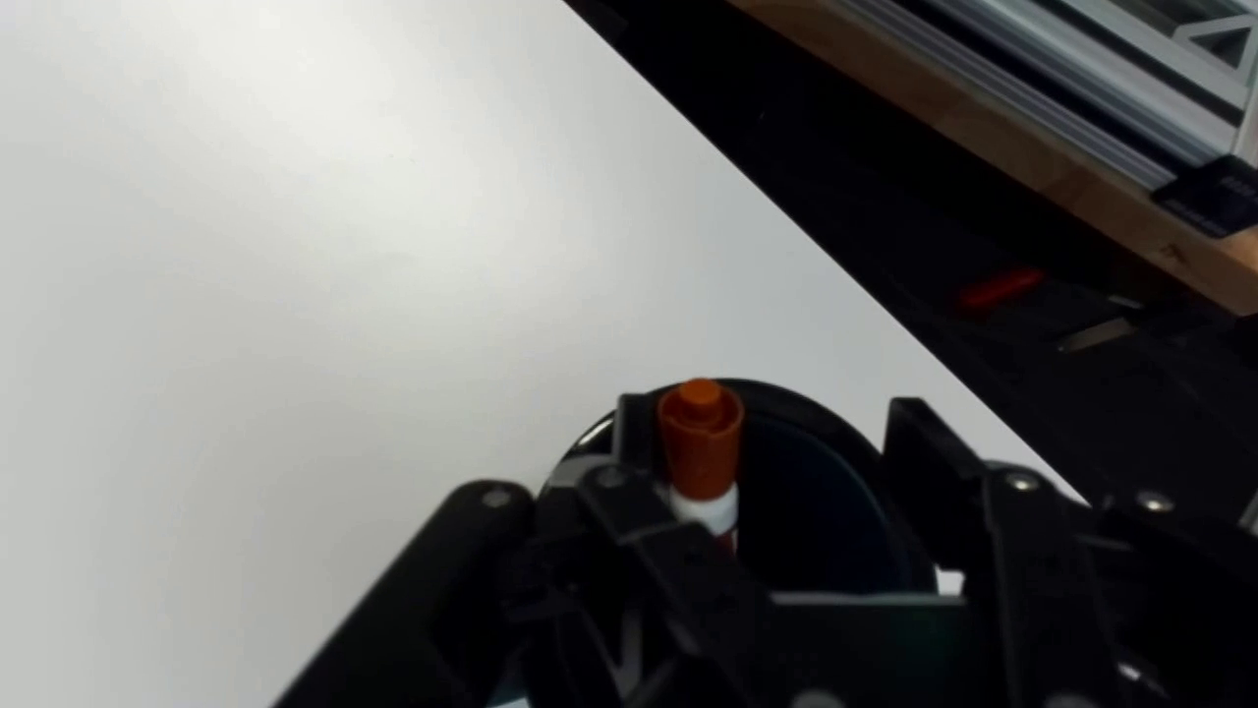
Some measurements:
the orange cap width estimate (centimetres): 2
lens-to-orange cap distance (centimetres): 16
